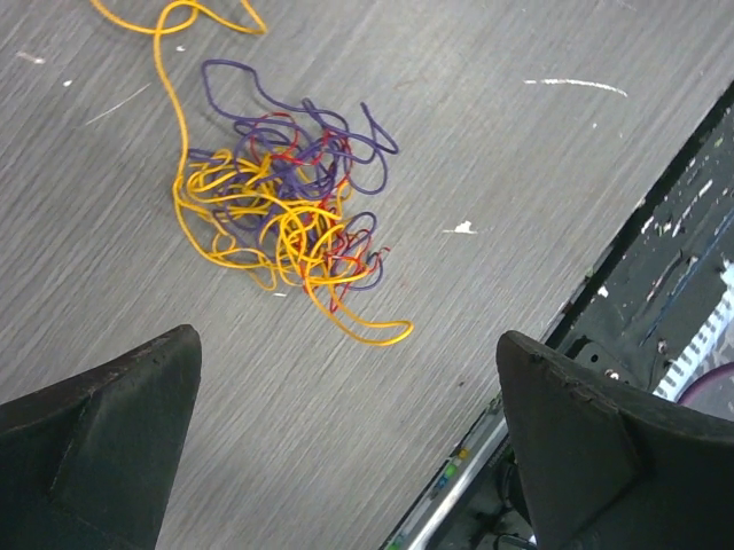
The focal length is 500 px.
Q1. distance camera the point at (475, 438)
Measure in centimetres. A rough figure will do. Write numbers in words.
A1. Thirty-five centimetres

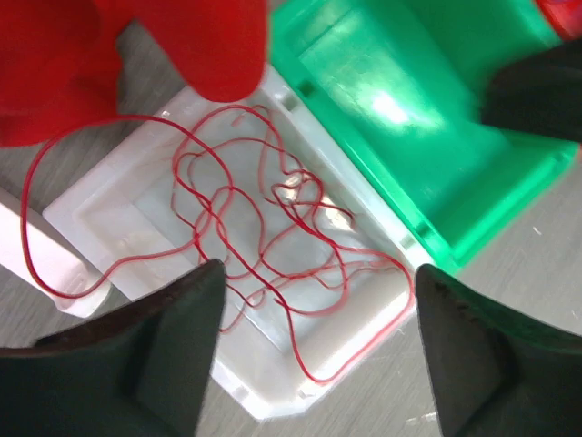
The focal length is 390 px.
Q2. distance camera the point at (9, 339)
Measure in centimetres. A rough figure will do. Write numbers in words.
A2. Twenty-six centimetres

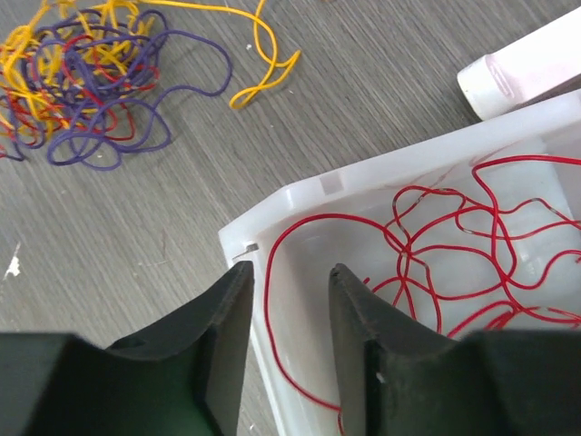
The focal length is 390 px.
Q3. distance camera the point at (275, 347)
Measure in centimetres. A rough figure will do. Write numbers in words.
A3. Seventeen centimetres

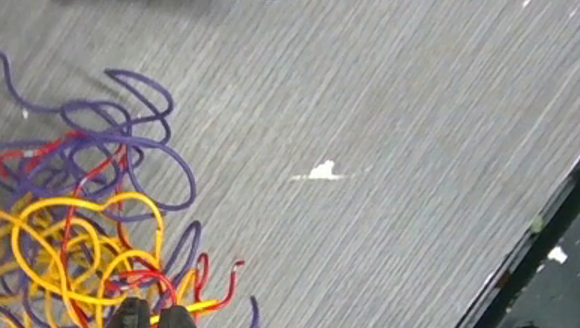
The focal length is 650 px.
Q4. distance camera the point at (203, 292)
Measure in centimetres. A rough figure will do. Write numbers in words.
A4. Twenty-eight centimetres

